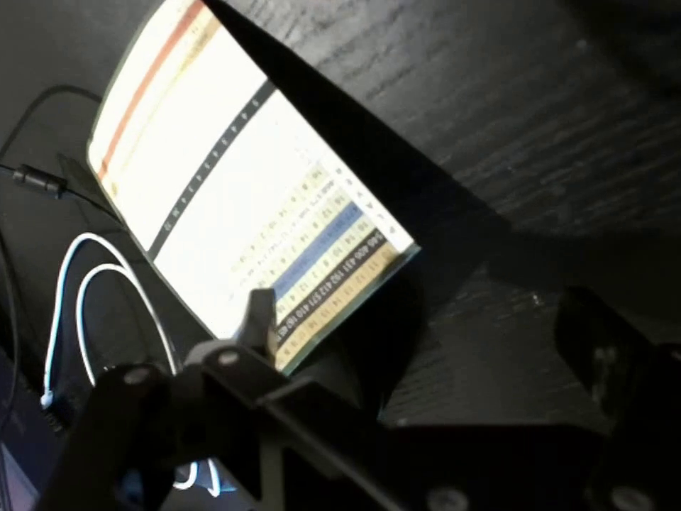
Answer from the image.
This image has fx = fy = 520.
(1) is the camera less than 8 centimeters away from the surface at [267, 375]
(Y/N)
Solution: N
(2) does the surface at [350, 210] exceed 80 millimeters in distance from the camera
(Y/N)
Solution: Y
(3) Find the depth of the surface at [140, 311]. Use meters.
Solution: approx. 0.326 meters
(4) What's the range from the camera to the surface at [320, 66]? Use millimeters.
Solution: approx. 202 millimeters
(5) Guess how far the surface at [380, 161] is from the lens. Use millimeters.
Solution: approx. 207 millimeters
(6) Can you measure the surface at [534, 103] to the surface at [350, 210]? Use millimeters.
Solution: approx. 70 millimeters
